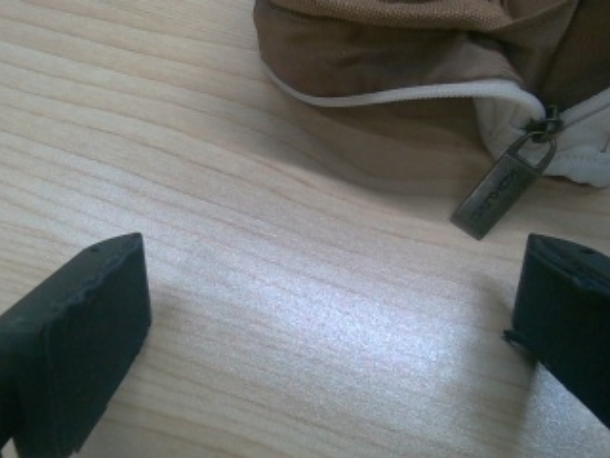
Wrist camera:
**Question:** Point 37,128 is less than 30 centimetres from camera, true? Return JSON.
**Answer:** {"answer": true}

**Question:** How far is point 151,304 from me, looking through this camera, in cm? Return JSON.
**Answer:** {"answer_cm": 10.3}

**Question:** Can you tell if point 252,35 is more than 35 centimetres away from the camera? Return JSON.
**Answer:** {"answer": false}

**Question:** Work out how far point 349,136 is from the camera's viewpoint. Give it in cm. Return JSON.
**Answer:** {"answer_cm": 12.2}

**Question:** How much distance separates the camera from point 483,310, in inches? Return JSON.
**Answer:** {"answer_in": 4.0}

